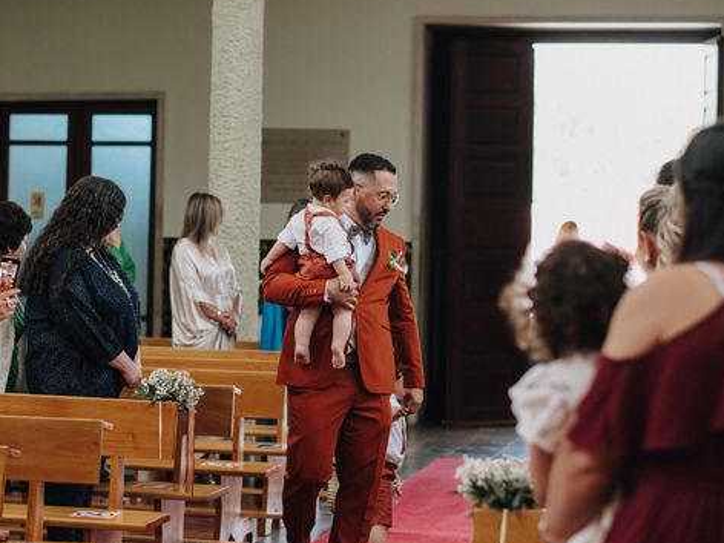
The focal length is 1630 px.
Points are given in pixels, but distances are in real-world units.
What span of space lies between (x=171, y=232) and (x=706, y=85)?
191 inches

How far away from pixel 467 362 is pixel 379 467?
322 inches

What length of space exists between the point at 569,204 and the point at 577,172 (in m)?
0.32

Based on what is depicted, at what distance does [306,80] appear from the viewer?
14472 millimetres

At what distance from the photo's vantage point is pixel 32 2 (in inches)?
589

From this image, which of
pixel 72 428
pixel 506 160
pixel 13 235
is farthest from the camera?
pixel 506 160

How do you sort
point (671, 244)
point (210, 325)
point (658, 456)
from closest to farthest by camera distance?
point (658, 456)
point (671, 244)
point (210, 325)

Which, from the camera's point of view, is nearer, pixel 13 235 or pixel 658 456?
pixel 658 456

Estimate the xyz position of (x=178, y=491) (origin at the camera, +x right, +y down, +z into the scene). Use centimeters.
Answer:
(-77, 93, 685)

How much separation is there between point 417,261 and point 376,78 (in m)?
1.65

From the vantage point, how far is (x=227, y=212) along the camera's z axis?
37.9 feet

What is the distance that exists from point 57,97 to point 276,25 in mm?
2160

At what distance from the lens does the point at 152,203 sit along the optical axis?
48.4ft

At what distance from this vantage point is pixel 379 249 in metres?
6.42

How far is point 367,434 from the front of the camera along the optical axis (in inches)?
248

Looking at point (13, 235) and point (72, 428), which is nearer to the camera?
point (72, 428)

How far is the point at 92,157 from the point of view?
14994 mm

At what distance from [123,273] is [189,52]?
8.37 meters

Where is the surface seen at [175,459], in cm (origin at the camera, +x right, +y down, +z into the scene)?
(-78, 79, 681)

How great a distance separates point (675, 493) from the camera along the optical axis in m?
2.39

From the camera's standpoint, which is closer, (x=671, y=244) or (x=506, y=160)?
(x=671, y=244)

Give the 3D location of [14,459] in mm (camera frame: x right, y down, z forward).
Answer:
(-1225, 663, 5709)

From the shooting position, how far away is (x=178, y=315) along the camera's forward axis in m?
10.4
